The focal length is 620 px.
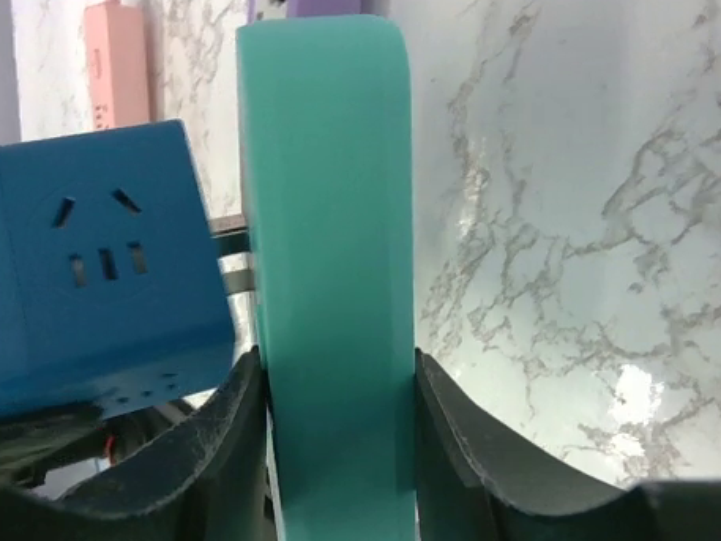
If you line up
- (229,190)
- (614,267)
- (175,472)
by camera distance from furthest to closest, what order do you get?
(229,190)
(614,267)
(175,472)

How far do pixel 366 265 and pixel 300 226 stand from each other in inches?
0.58

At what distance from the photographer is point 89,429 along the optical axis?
14.8cm

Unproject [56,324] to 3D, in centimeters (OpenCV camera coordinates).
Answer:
(-6.5, 1.1, 13.0)

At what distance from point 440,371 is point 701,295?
0.106 metres

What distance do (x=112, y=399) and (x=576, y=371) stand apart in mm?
155

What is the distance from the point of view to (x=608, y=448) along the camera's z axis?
0.704 ft

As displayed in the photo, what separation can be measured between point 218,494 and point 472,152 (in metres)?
0.191

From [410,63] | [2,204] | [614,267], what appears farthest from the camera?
[410,63]

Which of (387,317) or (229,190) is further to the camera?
(229,190)

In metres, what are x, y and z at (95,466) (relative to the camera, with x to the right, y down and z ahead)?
(-0.283, 0.209, 0.648)

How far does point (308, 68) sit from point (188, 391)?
0.097m

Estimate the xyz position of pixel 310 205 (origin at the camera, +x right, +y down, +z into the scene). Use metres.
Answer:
(-0.009, -0.012, 0.115)

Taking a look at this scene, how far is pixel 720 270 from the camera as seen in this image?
0.596 feet

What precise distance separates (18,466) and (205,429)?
82 mm

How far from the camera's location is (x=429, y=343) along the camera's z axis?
272 millimetres

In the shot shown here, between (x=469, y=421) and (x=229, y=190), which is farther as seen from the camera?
(x=229, y=190)

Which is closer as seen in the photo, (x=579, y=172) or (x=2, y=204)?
(x=2, y=204)

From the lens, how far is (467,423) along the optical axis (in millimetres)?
98

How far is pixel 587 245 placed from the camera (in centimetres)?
21.2

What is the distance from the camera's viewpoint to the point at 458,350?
0.260 m

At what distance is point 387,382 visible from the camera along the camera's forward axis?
12.5 centimetres

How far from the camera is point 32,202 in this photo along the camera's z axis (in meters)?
0.138
